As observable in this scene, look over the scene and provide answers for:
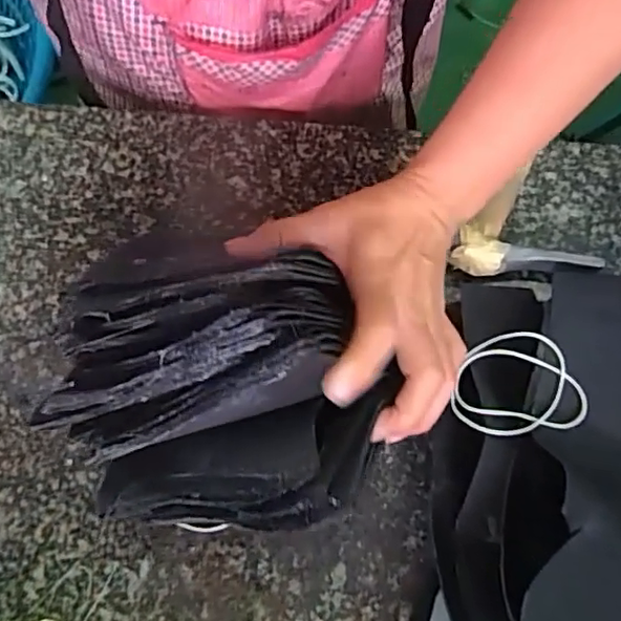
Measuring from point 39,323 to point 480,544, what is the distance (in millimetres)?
281

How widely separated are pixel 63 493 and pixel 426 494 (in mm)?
202

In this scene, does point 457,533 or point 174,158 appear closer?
point 457,533

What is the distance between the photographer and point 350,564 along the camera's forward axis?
34.4cm

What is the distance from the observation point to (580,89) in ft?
1.000

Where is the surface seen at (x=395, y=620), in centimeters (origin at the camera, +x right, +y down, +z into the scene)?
(4.5, 16.3, 33.4)

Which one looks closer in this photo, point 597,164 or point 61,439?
point 61,439

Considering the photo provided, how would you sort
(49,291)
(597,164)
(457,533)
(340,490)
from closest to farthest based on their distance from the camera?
(340,490), (457,533), (49,291), (597,164)

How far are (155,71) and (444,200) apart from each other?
233mm

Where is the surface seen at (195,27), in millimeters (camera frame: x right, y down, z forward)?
(-70, -172, 386)

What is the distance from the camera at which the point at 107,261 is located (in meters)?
0.400

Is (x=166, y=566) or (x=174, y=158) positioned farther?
(x=174, y=158)

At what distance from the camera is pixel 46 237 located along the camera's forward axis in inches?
15.94

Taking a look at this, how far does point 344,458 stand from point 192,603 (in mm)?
136

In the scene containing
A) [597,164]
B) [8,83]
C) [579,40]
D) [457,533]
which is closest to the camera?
[579,40]

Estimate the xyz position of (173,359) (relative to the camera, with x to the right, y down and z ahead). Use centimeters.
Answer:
(-5.7, 2.0, 26.3)

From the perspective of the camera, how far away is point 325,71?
439 mm

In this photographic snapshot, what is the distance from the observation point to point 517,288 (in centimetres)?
40.9

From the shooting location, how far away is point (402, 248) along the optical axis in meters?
0.311

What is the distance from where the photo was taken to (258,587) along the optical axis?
0.338m

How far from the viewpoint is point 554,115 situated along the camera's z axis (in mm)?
309

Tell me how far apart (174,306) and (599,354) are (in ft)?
0.767

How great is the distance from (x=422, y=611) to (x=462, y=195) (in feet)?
0.710
